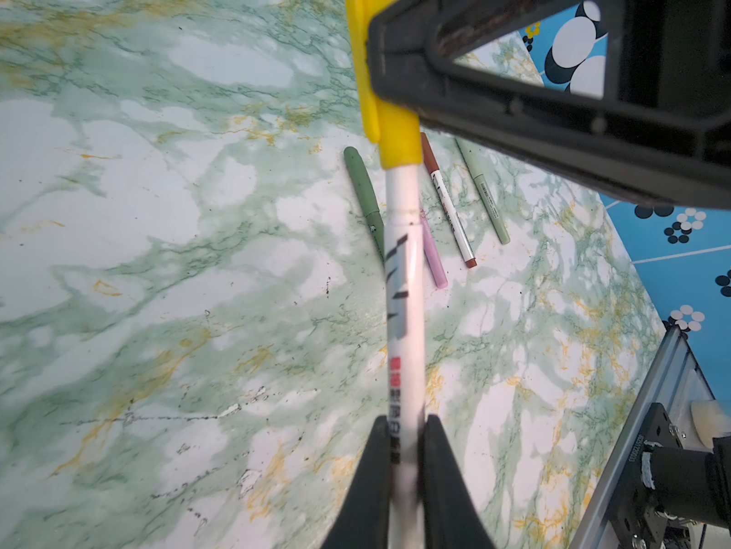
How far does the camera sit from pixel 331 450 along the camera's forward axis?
0.664 ft

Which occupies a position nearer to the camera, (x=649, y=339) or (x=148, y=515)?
(x=148, y=515)

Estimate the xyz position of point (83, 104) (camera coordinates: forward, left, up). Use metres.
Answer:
(0.194, 0.160, 0.092)

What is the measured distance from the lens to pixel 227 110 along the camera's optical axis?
0.760 ft

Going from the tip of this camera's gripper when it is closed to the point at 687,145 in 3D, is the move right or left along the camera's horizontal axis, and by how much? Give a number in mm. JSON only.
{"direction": "right", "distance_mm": 41}

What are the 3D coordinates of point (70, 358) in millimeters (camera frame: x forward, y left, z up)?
(166, 135, -36)

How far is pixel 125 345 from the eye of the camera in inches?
6.89

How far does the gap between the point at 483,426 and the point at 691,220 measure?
20.91 inches

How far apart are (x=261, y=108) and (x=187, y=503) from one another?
23.6 cm

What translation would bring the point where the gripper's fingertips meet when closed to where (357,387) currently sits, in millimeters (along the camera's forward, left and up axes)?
(123, 16, -27)

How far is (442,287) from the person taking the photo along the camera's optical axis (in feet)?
0.89

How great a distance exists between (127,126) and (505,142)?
229 millimetres

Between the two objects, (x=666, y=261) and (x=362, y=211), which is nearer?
(x=362, y=211)

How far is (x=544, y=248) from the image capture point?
0.37m

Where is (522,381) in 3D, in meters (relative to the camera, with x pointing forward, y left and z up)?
(0.290, -0.156, -0.098)

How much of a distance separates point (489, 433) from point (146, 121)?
1.073ft

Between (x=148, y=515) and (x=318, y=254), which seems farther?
(x=318, y=254)

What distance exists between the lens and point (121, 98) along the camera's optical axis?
204mm

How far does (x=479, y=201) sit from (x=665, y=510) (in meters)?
0.37

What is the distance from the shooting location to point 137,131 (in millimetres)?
203

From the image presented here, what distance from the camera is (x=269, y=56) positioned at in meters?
0.26

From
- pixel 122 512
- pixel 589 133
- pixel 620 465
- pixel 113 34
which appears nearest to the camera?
pixel 589 133

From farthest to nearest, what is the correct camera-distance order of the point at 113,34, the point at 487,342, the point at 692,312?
1. the point at 692,312
2. the point at 487,342
3. the point at 113,34

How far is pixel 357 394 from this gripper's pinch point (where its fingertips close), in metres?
0.13

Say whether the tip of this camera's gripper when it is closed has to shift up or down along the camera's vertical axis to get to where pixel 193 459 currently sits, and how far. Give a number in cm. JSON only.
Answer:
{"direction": "down", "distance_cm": 4.1}

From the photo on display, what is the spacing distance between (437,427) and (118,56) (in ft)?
0.89

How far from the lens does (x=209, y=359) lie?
0.19m
